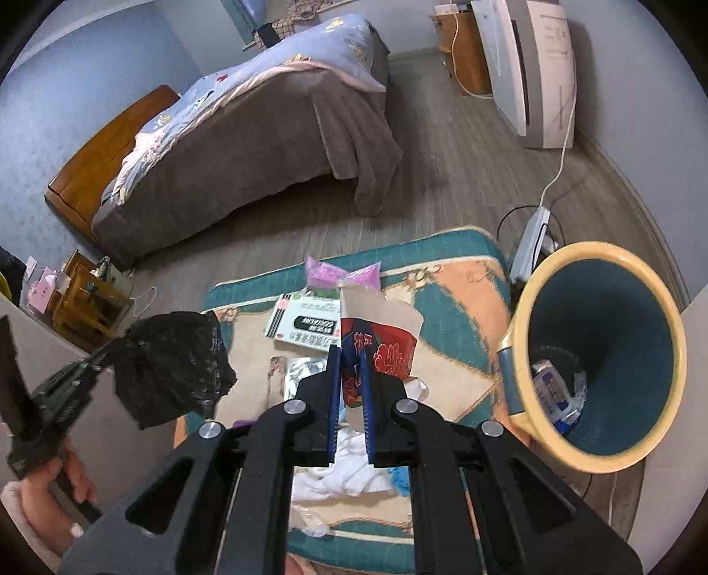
Between the flat white box located at x=305, y=323 and the bed located at x=266, y=124, the distance is 62.0 centimetres.
The range from the camera to point x=520, y=291 is 46.4 centimetres.
Straight-line distance, the wood floor located at x=443, y=168 to the rug located at x=447, y=288: 66.9 centimetres.
